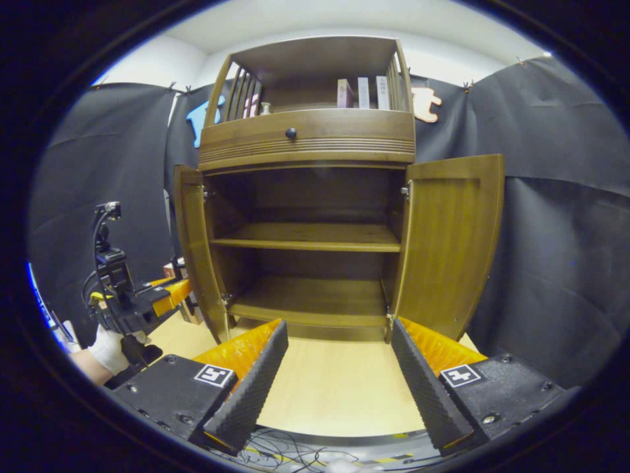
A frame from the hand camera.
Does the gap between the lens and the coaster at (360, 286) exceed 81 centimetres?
Can't see any coaster.
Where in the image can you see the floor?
(331, 387)
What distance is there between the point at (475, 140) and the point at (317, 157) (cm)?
104.5 centimetres.
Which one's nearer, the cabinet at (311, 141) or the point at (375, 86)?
The cabinet at (311, 141).
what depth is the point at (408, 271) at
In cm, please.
43.4 centimetres.
